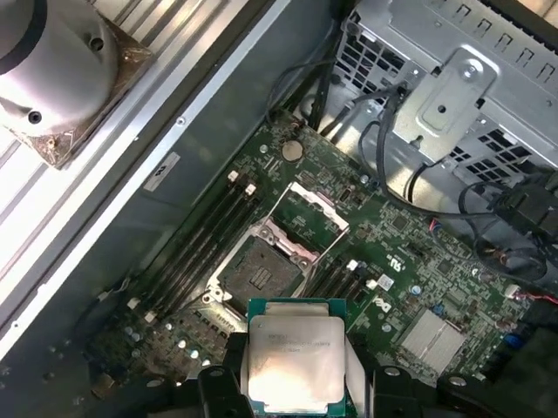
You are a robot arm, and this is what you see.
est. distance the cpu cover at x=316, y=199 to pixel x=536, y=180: 17.5 centimeters
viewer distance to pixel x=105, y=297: 28.9 centimeters
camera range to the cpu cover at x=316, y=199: 32.6 centimeters
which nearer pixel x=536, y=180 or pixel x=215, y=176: pixel x=536, y=180
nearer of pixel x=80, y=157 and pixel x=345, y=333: pixel x=345, y=333
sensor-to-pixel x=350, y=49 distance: 29.6 centimeters
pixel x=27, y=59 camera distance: 27.3 centimeters
